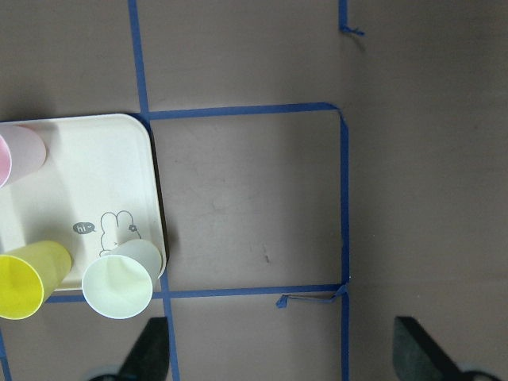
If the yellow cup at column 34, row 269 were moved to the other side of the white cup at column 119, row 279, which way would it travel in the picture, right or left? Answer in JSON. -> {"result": "right"}
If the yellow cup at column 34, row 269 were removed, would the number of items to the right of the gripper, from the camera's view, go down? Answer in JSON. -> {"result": "no"}
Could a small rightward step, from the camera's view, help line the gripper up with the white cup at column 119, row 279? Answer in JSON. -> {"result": "no"}
